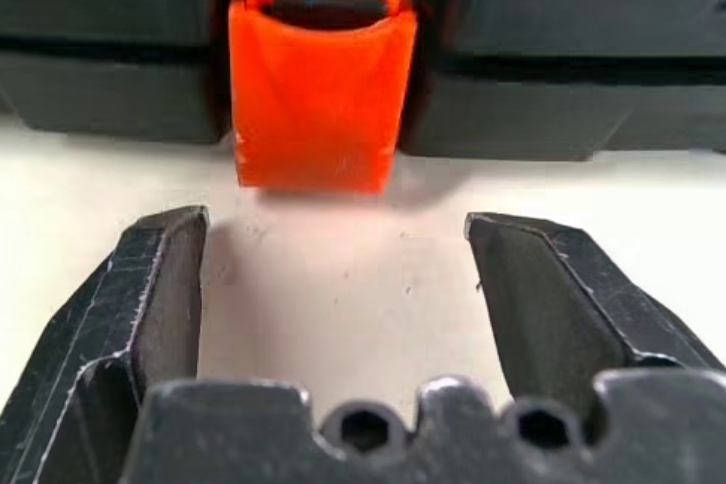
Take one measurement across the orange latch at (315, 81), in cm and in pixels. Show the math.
True size ≈ 2.6 cm
Edges: (230, 75), (407, 88)
Size in pixels = sqrt((407 - 230)^2 + (88 - 75)^2) = 177 px
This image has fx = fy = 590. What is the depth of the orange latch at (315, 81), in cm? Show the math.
Depth = focal length * true size / size in pixels = 590 * 2.6 / 177 = 8.7 cm
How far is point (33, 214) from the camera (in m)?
0.12
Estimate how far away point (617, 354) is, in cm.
6.3
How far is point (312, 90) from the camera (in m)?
0.09
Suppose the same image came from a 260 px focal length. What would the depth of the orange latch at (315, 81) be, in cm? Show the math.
Depth = focal length * true size / size in pixels = 260 * 2.6 / 177 = 3.8 cm
